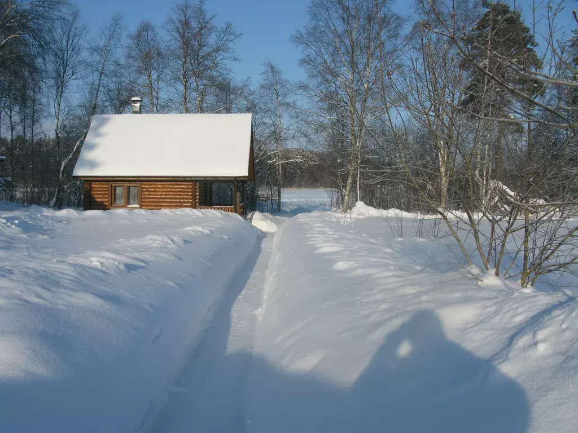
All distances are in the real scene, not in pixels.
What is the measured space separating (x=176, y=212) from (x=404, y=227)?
365 inches

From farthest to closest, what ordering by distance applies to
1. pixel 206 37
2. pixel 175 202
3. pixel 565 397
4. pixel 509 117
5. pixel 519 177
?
pixel 206 37 > pixel 175 202 > pixel 519 177 > pixel 509 117 > pixel 565 397

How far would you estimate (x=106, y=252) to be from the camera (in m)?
6.18

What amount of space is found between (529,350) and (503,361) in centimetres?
18

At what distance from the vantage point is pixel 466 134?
519 centimetres

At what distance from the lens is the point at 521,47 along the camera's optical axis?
326 centimetres

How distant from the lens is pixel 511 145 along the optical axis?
17.3ft

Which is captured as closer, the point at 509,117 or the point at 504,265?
the point at 509,117

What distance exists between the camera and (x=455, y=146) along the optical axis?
15.9ft

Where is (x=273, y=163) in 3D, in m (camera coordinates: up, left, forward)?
(3.75, 1.09, 28.30)

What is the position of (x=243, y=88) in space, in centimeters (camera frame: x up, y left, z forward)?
(905, 320, 2841)

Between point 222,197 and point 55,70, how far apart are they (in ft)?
44.1

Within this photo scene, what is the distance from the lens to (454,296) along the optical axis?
4223mm

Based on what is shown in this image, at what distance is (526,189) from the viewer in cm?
479

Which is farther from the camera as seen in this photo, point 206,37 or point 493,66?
point 206,37

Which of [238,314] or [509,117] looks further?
[238,314]

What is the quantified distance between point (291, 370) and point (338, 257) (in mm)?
3845

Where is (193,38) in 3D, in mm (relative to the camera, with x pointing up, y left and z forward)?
(11439, 6126, 25797)

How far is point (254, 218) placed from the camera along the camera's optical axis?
1870 centimetres

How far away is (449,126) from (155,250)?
519 cm

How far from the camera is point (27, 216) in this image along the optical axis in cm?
1231

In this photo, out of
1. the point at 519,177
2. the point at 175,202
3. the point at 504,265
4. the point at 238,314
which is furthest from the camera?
the point at 175,202

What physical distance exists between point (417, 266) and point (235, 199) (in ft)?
44.0
